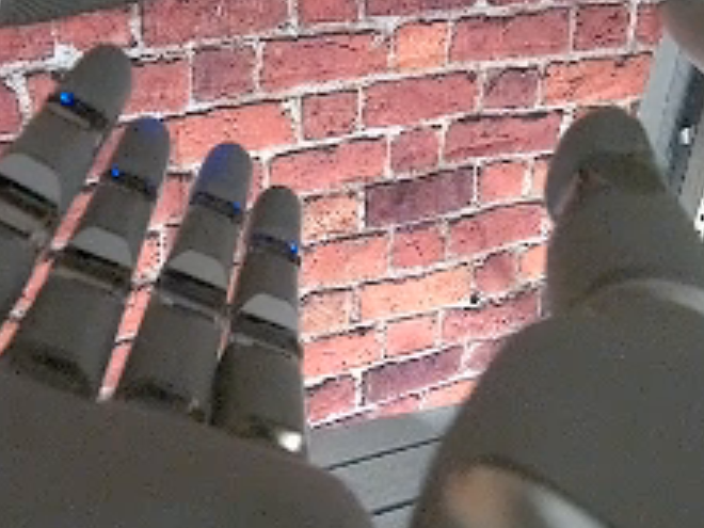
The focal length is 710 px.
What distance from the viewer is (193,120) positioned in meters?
0.851

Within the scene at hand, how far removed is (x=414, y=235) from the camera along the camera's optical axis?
3.577 ft

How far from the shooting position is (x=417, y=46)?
978 mm

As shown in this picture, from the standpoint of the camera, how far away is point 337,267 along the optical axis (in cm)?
104.4

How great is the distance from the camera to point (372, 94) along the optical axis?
0.972 meters

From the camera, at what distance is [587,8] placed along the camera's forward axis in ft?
3.539

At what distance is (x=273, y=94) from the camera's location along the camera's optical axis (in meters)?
0.899

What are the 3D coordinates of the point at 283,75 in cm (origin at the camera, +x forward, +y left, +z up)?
(89.6, 9.3, 22.4)

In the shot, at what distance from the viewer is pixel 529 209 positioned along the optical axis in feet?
3.843

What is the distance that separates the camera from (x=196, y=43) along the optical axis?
0.819 m

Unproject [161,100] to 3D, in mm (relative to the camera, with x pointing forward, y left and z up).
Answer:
(817, 231, 180)
